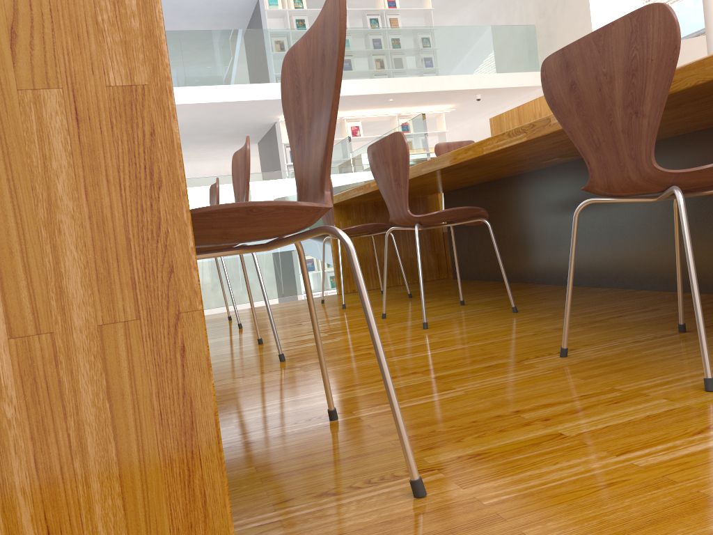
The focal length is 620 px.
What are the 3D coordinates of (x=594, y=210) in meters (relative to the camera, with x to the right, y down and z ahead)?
(1.01, -0.24, 2.61)

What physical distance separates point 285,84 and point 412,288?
2613mm

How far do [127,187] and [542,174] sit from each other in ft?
9.06

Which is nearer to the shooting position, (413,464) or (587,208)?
(413,464)

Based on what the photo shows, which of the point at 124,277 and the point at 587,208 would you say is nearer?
the point at 124,277

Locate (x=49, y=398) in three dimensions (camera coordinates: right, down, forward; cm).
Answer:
(-18, 8, 37)

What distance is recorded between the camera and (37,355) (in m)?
0.36

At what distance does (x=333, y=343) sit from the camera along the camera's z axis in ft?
6.79

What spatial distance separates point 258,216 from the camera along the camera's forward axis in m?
0.76

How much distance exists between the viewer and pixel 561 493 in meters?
0.76

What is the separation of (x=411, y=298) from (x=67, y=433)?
281cm

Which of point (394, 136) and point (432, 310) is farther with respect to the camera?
point (432, 310)

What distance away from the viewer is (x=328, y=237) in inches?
132

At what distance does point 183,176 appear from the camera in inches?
15.3

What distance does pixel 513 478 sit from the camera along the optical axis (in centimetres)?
82

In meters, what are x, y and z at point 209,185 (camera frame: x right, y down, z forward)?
(-0.86, -0.48, 3.60)

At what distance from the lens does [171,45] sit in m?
8.07

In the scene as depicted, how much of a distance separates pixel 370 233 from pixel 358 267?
2468 mm

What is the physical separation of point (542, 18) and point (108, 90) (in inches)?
409

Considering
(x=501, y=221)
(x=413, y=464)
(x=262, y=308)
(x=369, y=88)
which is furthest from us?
(x=369, y=88)

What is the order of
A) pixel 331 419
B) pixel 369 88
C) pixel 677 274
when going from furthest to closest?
pixel 369 88
pixel 677 274
pixel 331 419

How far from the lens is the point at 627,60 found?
3.82 feet

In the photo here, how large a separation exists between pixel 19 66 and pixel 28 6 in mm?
36
